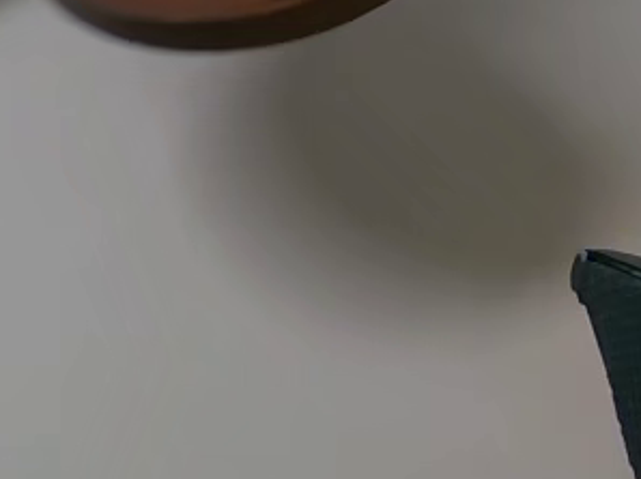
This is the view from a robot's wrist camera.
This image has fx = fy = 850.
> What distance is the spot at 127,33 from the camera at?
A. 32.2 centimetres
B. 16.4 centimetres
B
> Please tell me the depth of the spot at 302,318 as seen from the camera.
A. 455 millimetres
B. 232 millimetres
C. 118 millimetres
B
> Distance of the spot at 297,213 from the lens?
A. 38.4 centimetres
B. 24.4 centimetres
B
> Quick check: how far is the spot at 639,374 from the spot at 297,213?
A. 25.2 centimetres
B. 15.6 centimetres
B
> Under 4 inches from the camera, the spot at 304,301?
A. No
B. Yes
A
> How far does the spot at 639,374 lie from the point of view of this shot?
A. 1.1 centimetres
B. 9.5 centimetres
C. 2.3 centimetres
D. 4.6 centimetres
B
